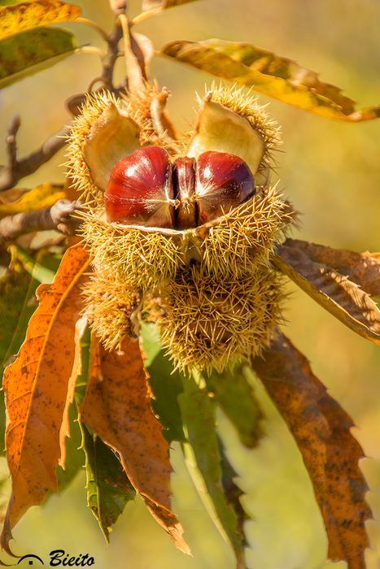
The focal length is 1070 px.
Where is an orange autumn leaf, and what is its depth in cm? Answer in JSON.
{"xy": [132, 427], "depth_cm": 35.1}
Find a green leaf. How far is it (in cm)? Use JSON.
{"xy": [207, 461], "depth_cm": 38.8}
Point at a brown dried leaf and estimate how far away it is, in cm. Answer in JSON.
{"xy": [321, 447], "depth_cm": 38.4}
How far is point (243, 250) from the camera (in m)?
0.34
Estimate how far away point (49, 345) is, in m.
0.35
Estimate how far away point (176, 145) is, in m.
0.37
